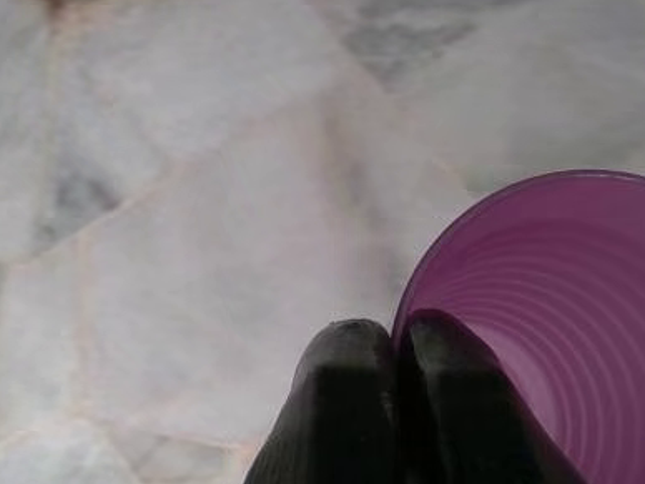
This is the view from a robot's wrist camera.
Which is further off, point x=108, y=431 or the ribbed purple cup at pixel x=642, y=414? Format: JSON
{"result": "point x=108, y=431"}
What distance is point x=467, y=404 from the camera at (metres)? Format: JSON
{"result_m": 0.067}
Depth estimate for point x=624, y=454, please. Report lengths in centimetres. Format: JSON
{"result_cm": 13.2}
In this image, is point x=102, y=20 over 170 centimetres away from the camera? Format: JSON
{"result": false}
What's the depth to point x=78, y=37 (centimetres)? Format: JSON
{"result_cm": 84.1}
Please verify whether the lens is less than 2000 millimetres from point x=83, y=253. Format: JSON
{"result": true}
